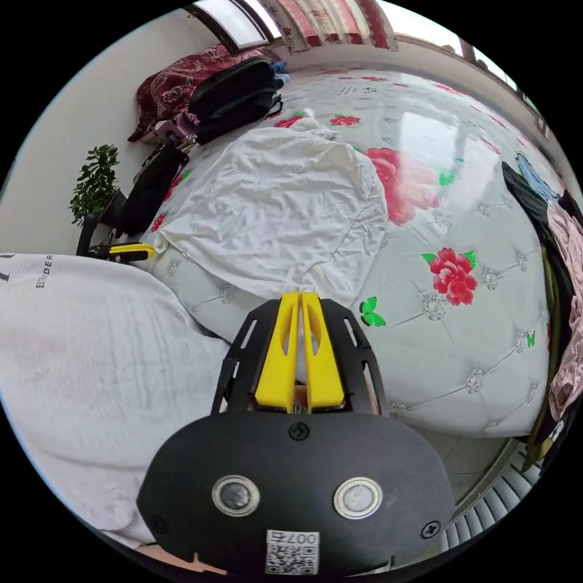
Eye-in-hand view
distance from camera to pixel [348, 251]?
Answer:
23.2 centimeters
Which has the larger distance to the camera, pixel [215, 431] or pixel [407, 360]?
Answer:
pixel [407, 360]
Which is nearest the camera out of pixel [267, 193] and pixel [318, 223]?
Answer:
pixel [318, 223]
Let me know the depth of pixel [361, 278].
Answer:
21.5 centimeters
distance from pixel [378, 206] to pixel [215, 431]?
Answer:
30.0 centimeters
